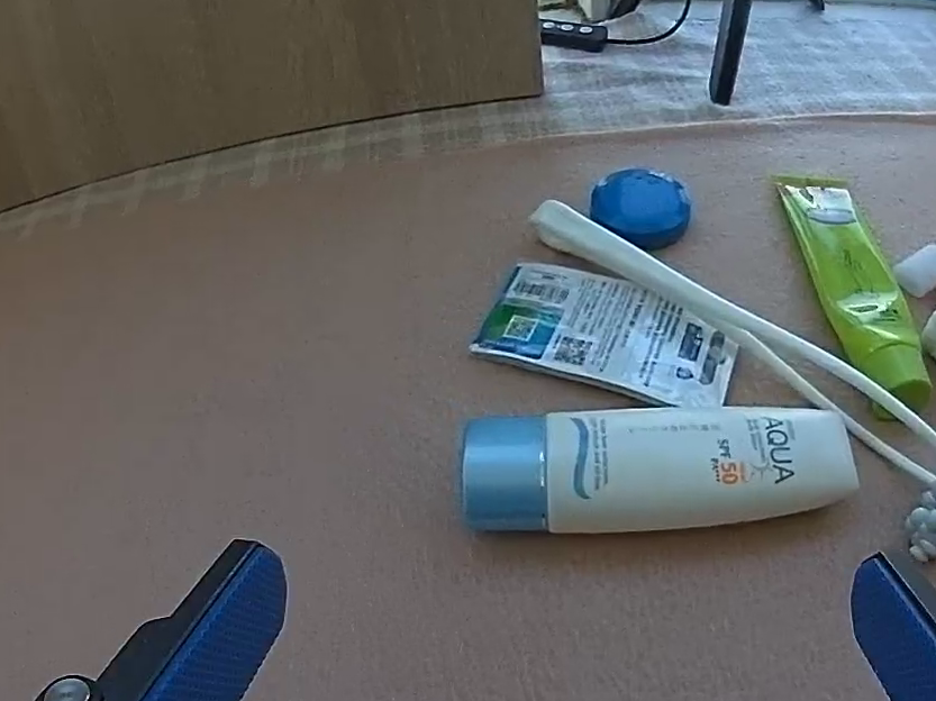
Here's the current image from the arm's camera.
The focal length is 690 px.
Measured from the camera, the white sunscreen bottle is 23.3 cm away.
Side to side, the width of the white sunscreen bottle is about 4.2 cm.
